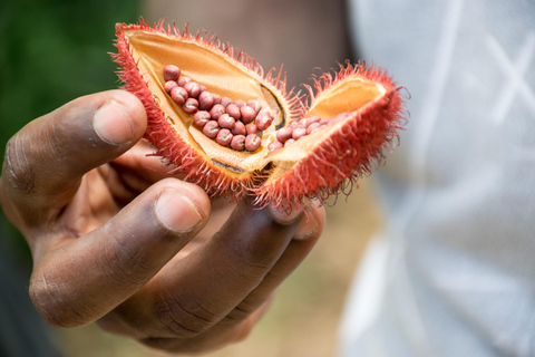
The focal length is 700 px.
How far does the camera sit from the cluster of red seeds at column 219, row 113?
20.6 centimetres.
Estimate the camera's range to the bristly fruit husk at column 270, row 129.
20.9 centimetres.
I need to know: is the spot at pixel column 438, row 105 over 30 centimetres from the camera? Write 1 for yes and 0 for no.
0
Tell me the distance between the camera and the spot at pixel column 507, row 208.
21.5 centimetres.
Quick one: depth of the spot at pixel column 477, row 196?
22.4 centimetres.
